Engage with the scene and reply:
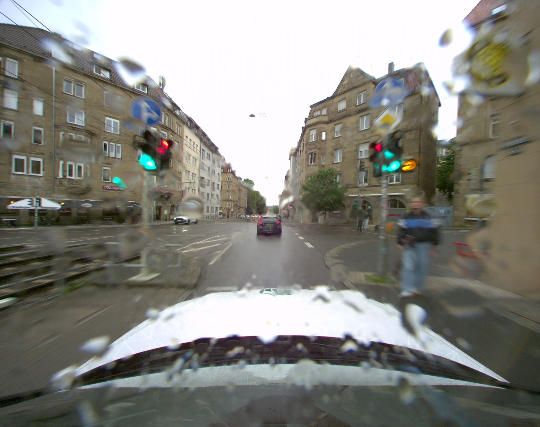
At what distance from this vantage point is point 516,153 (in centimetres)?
348

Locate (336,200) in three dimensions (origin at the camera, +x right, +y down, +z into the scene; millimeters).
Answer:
(7111, -1295, 22971)

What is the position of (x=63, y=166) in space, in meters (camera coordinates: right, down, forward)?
(-25.03, -5.37, 23.99)

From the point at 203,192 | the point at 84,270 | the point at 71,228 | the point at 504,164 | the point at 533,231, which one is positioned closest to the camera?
the point at 533,231

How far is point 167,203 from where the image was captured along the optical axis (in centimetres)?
3461

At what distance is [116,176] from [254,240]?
28.0m

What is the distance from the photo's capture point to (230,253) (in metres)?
7.75

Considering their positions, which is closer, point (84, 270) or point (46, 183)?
point (84, 270)

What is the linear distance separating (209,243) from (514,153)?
34.5ft

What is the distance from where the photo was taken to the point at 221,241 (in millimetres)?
11132

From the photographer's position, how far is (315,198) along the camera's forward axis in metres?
22.0

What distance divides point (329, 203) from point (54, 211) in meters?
32.5

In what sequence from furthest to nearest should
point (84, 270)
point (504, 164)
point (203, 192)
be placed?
point (203, 192), point (84, 270), point (504, 164)

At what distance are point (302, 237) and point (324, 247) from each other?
386cm

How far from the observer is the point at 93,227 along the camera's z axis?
806 inches

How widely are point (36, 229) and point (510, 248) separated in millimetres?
30183

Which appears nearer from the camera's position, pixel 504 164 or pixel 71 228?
pixel 504 164

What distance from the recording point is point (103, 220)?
25714 mm

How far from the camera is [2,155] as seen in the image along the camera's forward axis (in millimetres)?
21308

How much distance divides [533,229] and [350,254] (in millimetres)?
3982

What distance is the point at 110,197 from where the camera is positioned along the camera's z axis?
1096 inches

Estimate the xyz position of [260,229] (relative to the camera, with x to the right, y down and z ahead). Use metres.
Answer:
(-0.87, 1.13, 13.74)
